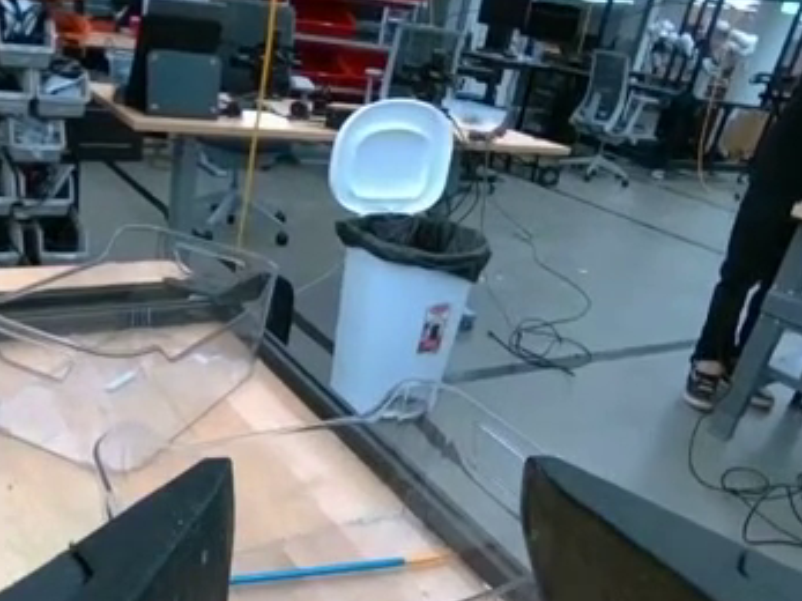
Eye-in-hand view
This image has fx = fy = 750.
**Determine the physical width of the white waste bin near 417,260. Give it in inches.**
14.5 in or so.

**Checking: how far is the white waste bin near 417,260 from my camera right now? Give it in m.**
Close to 2.109 m.

